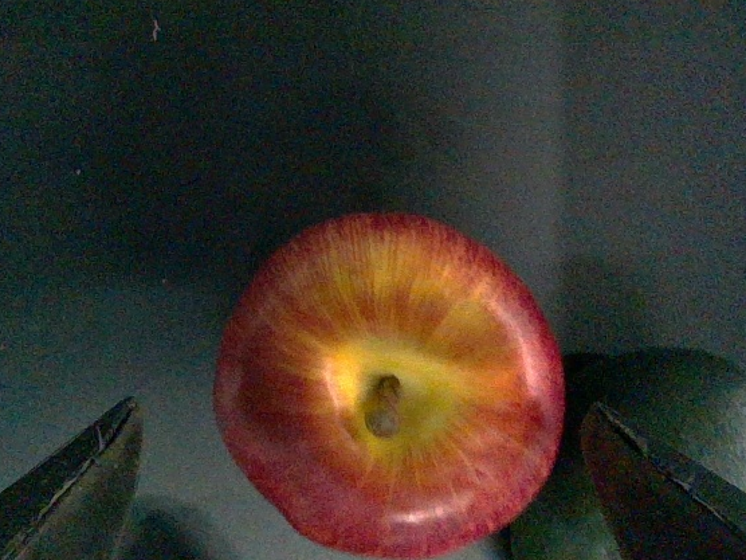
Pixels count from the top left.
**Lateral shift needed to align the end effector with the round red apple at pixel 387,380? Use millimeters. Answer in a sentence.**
I'd say 5 millimetres right.

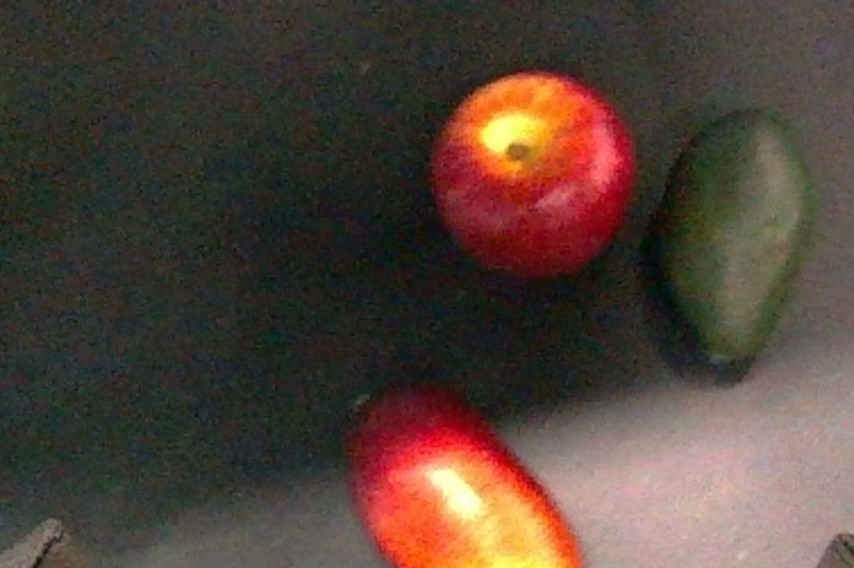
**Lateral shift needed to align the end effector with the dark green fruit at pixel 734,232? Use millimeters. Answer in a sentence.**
I'd say 127 millimetres right.

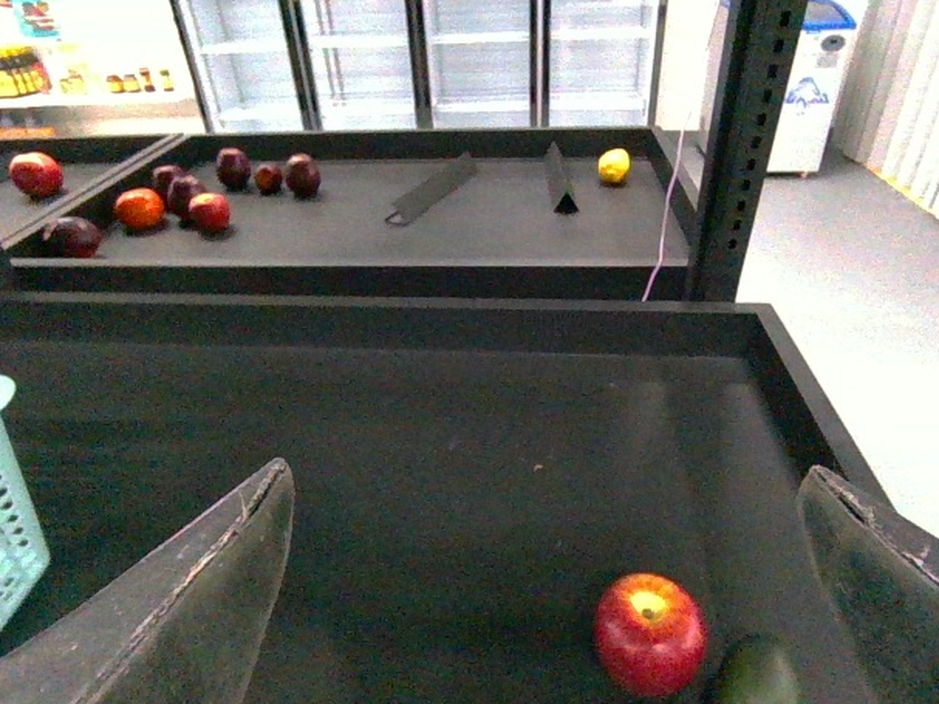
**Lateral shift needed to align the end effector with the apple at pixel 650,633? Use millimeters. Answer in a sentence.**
I'd say 100 millimetres right.

